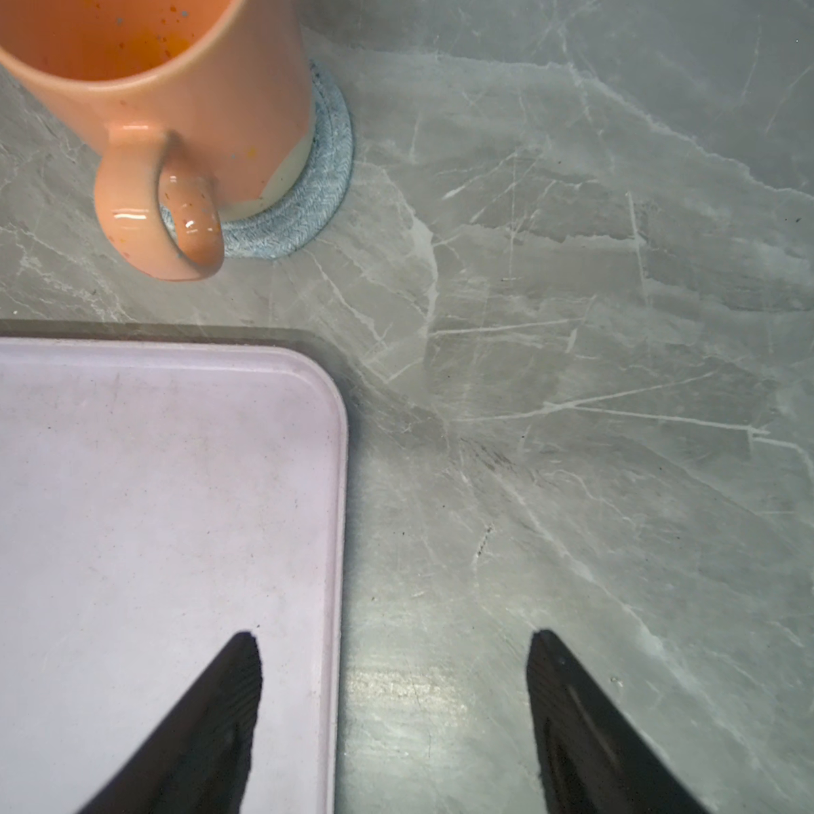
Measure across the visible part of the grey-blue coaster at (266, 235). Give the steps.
Physical span ~ 8.2 cm
Edges: (257, 257), (343, 99)
Span in pixels = sqrt((343 - 257)**2 + (257 - 99)**2) = 180 px
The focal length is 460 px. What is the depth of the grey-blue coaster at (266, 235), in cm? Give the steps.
Depth = focal length * physical span / span in pixels = 460 * 8.2 / 180 = 21.0 cm
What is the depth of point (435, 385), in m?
0.21
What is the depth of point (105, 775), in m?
0.20
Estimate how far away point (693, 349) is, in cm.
20.8
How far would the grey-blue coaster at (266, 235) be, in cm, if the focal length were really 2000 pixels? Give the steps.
Depth = focal length * physical span / span in pixels = 2000 * 8.2 / 180 = 91.1 cm
